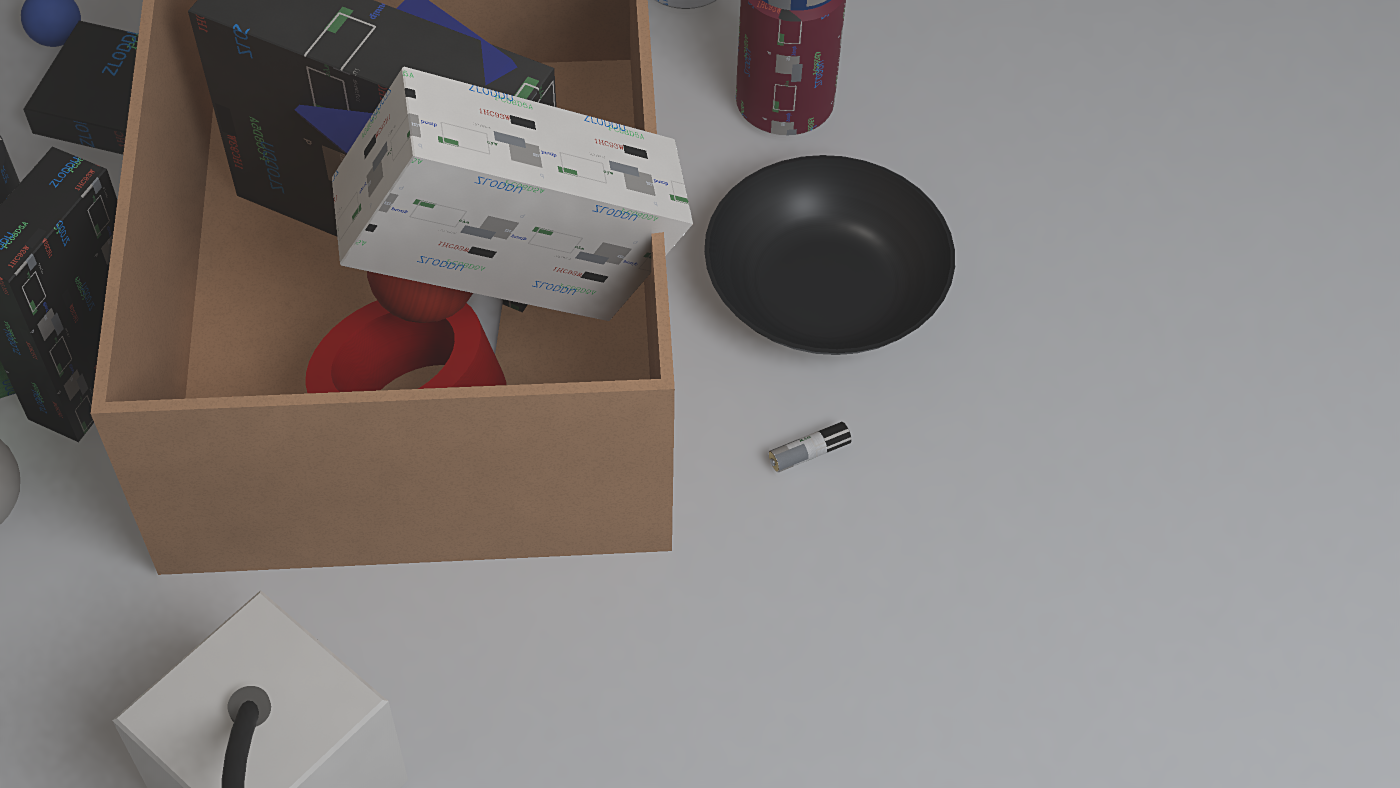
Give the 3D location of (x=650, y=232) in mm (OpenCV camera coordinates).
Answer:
(-27, -89, 1100)

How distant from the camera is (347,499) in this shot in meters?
1.112

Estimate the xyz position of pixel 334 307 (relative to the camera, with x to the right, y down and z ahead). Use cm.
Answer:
(-23.3, -5.5, 127.5)

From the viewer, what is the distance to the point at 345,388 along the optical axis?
118.6 cm

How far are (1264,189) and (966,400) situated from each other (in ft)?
0.906

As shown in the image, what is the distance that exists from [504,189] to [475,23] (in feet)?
1.148

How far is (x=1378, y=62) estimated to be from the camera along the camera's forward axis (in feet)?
4.651

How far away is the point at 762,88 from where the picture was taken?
1.329 m

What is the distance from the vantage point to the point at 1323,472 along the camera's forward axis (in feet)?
4.015

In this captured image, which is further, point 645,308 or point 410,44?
point 645,308

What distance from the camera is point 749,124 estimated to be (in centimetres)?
137.3

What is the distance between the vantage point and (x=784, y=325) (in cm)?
127.1

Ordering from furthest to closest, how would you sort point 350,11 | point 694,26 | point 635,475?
point 694,26 → point 350,11 → point 635,475

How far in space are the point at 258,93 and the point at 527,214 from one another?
24.7 cm

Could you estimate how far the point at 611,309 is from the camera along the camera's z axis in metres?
1.154

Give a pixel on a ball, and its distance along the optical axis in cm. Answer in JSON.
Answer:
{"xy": [49, 20], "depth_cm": 137.0}

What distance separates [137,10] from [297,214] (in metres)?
0.236

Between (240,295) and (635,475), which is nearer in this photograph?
(635,475)
